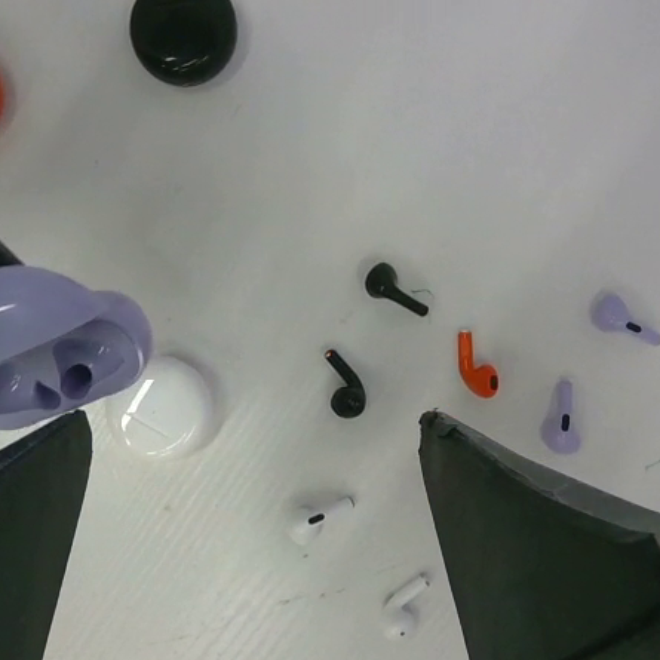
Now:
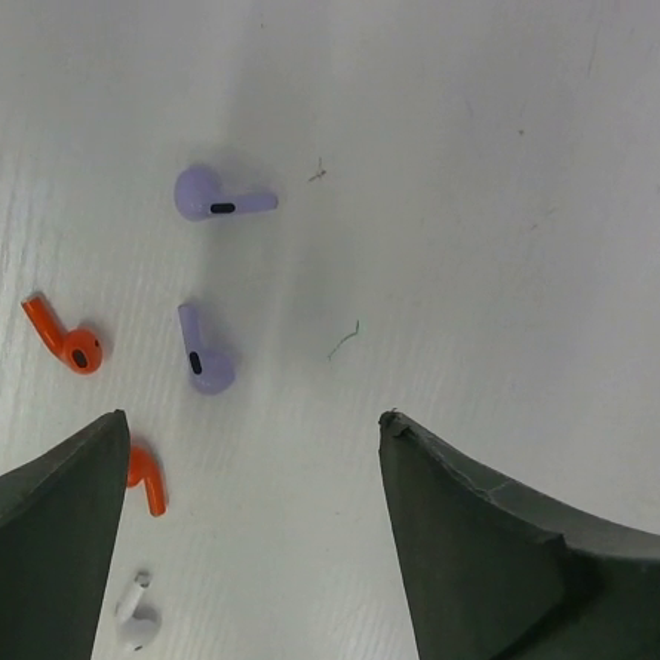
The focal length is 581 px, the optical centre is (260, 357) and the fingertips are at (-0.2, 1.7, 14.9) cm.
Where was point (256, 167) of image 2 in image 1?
[651, 312]
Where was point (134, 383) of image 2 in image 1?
[503, 419]
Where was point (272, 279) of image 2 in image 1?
[631, 392]
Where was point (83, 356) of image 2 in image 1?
[480, 385]
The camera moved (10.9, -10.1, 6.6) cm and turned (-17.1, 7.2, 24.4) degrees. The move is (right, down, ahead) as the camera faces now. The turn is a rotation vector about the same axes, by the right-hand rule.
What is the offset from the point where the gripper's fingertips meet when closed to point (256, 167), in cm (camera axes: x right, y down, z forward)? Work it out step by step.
Match in image 1: (651, 312)
Lens distortion: small
With the camera's turn undone = (651, 312) rotated by (17.1, -7.2, -24.4) degrees = (499, -11)
Shift in x = 499 - 256 = 243 px
Pixels from centre = 499 - 260 = 239 px
Depth = (focal length * move right - pixels from centre * move ahead) / shift = (581 * 10.9 - 239 * 6.6) / 243 = (6332.9 - 1577.4) / 243 = 4755.5 / 243 = 19.6 cm
Right of the camera = (x - centre x) * depth / focal length = (256 - 260) * 19.6 / 581 = -0.1 cm
Down from the camera = (y - centre y) * depth / focal length = (167 - 357) * 19.6 / 581 = -6.4 cm
From the fingertips = (right, down, depth) - fingertips = (-0.1, -6.4, 19.6) - (-0.2, 1.7, 14.9) = (0.1, -8.1, 4.7) cm
Would closing now pinch that exact spot? no
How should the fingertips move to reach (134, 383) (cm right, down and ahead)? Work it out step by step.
Match in image 1: (503, 419)
Lens distortion: small
With the camera's turn undone = (503, 419) rotated by (17.1, -7.2, -24.4) degrees = (397, 159)
Shift in x = 397 - 134 = 263 px
Pixels from centre = 397 - 260 = 137 px
Depth = (focal length * move right - pixels from centre * move ahead) / shift = (581 * 10.9 - 137 * 6.6) / 263 = (6332.9 - 904.2) / 263 = 5428.7 / 263 = 20.6 cm
Right of the camera = (x - centre x) * depth / focal length = (134 - 260) * 20.6 / 581 = -4.5 cm
Down from the camera = (y - centre y) * depth / focal length = (383 - 357) * 20.6 / 581 = 0.9 cm
From the fingertips = (right, down, depth) - fingertips = (-4.5, 0.9, 20.6) - (-0.2, 1.7, 14.9) = (-4.3, -0.8, 5.7) cm
Would closing now pinch that exact spot? no
